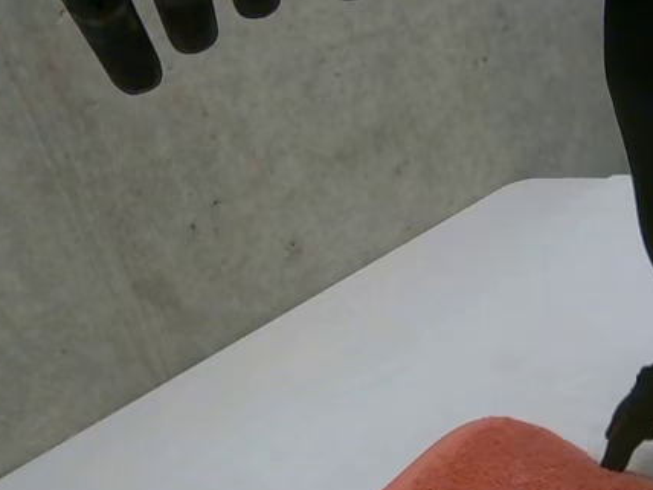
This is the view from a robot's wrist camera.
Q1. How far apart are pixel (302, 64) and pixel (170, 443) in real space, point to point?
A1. Pixel (170, 443) lies at a distance from pixel (302, 64) of about 0.475 m.

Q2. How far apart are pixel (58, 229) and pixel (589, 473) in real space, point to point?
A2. Pixel (589, 473) lies at a distance from pixel (58, 229) of about 0.546 m.

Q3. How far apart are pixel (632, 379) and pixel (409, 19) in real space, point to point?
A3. Pixel (409, 19) lies at a distance from pixel (632, 379) of about 0.611 m.

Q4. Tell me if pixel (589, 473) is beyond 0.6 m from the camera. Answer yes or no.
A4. no

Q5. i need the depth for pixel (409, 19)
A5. Measured from the camera, pixel (409, 19) is 0.854 m away.

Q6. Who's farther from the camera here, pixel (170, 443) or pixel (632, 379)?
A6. Checking pixel (170, 443) against pixel (632, 379), the farther from the camera turns out to be pixel (170, 443).

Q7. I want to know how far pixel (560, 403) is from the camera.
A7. Seen from the camera, pixel (560, 403) lies at a depth of 0.437 m.

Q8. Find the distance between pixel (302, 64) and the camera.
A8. The depth of pixel (302, 64) is 0.770 m.

